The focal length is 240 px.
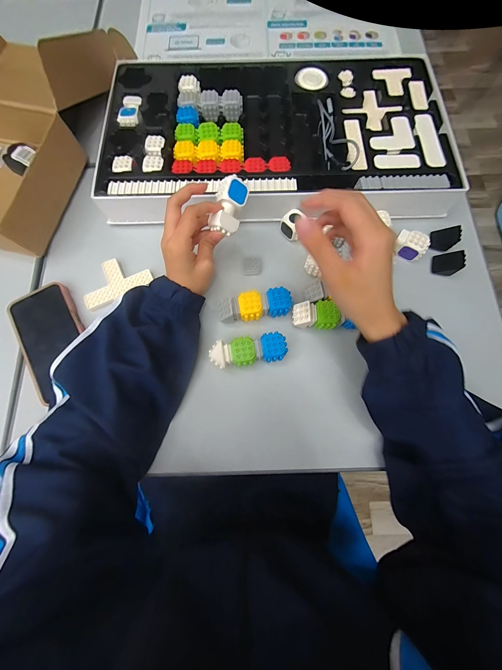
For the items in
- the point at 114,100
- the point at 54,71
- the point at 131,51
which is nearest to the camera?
the point at 54,71

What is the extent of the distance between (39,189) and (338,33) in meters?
0.66

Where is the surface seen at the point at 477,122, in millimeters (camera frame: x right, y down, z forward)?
(1200, -1124, 1288)

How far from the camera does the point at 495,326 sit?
0.36 meters

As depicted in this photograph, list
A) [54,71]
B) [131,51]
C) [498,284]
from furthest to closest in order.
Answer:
[498,284]
[131,51]
[54,71]

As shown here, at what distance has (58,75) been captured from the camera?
1.143 feet

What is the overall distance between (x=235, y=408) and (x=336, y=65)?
596 millimetres

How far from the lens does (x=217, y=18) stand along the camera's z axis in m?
0.52

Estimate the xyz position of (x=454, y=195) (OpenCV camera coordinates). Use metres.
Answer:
(0.300, -0.205, 0.358)

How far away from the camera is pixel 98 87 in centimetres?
40.4

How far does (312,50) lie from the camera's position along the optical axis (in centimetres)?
49.5

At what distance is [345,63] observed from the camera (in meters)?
0.42

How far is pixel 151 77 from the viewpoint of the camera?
41.0 centimetres

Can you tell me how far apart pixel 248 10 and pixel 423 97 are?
44.2cm

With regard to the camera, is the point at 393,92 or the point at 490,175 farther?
the point at 490,175

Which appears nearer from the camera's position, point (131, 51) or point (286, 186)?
point (286, 186)

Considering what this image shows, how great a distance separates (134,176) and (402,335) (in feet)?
1.37

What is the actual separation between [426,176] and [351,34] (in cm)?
41.4

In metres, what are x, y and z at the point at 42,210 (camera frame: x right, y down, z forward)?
(-0.312, -0.187, 0.364)

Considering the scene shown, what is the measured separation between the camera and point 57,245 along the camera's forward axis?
392 millimetres

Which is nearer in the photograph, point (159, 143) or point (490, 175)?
point (159, 143)

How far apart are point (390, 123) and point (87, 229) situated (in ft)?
1.71

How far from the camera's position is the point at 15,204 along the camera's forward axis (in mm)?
327
